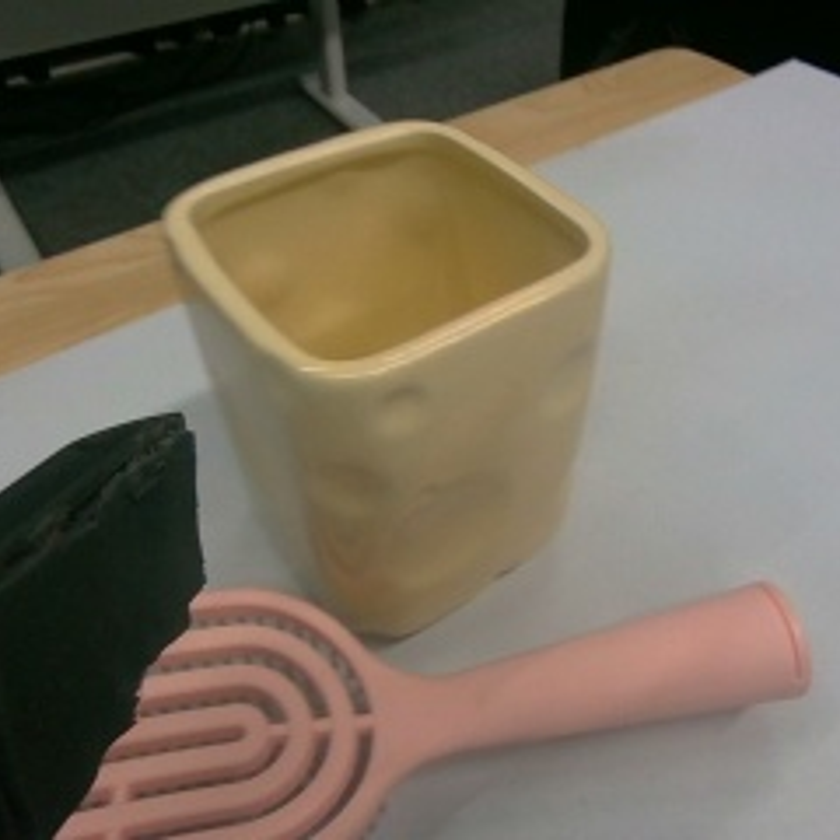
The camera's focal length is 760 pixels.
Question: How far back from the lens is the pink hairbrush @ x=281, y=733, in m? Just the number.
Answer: 0.18

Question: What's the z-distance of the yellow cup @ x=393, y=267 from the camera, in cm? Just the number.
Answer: 22

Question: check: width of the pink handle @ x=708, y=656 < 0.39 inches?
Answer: No

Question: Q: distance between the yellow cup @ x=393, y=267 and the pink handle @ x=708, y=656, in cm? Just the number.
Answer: 14

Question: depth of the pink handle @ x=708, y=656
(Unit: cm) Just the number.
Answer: 19

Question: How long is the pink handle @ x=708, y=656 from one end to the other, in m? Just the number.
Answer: 0.10

